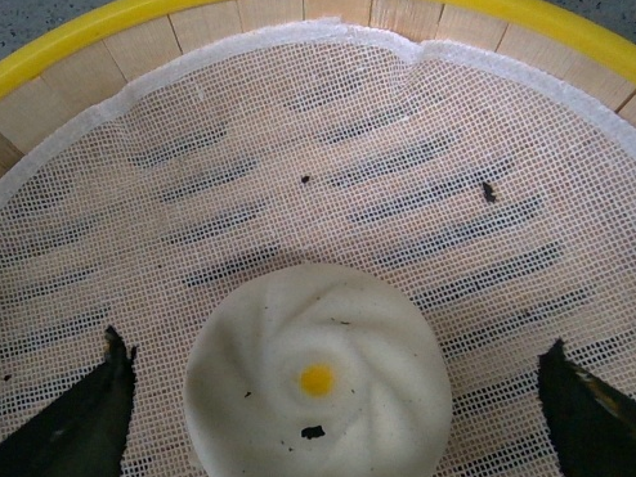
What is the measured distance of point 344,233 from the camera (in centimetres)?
14.3

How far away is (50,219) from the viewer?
0.141m

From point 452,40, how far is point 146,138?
8.8 centimetres

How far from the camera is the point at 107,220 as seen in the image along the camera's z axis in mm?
142

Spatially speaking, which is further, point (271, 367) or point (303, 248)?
point (303, 248)

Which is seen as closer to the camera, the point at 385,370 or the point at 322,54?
the point at 385,370

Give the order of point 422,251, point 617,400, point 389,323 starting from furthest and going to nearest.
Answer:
1. point 422,251
2. point 389,323
3. point 617,400

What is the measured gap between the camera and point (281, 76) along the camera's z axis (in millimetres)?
148

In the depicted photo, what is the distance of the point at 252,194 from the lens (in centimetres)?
14.6

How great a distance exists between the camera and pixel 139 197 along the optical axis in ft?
0.475

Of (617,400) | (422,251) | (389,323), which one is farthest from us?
(422,251)

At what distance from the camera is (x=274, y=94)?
15.0 cm

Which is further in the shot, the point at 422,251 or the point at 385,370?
the point at 422,251

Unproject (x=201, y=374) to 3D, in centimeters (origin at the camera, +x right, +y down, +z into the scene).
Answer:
(-2.3, 2.7, 10.0)

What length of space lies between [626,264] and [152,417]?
125 mm

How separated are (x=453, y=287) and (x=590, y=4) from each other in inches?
5.30

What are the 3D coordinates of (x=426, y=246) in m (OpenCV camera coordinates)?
(0.029, 0.002, 0.142)

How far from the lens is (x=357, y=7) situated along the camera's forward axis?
0.134 meters

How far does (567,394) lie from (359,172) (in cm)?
8.0

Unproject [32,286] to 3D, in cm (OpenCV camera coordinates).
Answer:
(-7.8, 1.3, 13.4)

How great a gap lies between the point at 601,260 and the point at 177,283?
111 millimetres

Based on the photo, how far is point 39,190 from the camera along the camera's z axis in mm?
140

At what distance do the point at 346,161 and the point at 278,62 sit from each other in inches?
1.33
